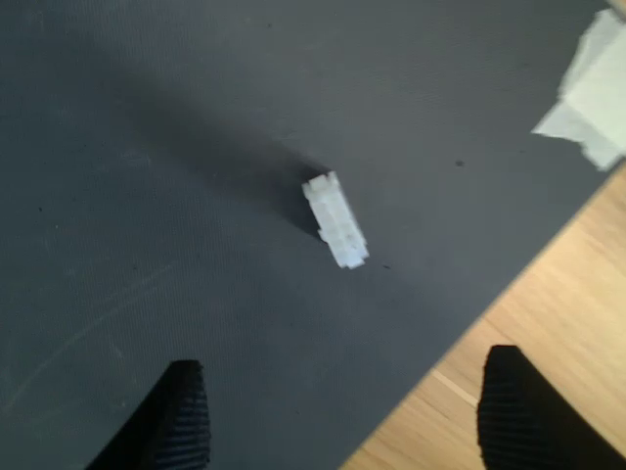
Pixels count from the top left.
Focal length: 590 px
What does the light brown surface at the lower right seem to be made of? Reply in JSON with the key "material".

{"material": "wood"}

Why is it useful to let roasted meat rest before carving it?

Resting helps the meat hold on to more of its juices when it is cut.

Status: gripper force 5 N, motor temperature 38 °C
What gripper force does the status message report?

5 N

Where along the depth axis is the surface at column 236, row 280, counting from the camera? Answer in a sentence.

That's 21.0 cm.

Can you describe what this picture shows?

A small whitish block-like part lies on a dark mat over a light wooden surface, with two black gripper fingers at the bottom of the view.

How far away does the terminal at pixel column 336, row 220 sit from the point where this was shot? Tell me briefly.

18.3 cm, roughly.

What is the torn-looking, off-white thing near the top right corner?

Pieces of tape or paper

